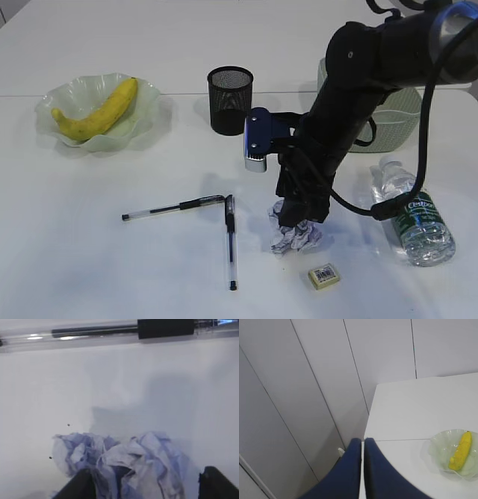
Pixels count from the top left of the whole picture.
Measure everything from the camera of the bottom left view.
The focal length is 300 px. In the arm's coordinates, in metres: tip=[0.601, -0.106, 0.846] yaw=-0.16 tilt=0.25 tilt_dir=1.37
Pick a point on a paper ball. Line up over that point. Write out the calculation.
Paper ball: at (128, 492)
Where the gripper would land: (145, 476)
Error right in the image ≈ -0.007 m
Error up in the image ≈ -0.013 m
Image right, in the arm's axes = (cos(yaw), sin(yaw)) = (cos(-0.16), sin(-0.16)) = (0.987, -0.159)
Image up, in the arm's axes = (-sin(yaw), cos(yaw)) = (0.159, 0.987)
Move = error right · image right + error up · image up = -0.007 · (0.987, -0.159) + (-0.013) · (0.159, 0.987) = (-0.009, -0.012) m
Goal = tip + move = (0.601, -0.106) + (-0.009, -0.012) = (0.592, -0.118) m
Distance to move = √((-0.009)² + (-0.012)²) = 0.015 m
Lined up to begin with (within 0.02 m)? 0.015 < 0.02, so yes
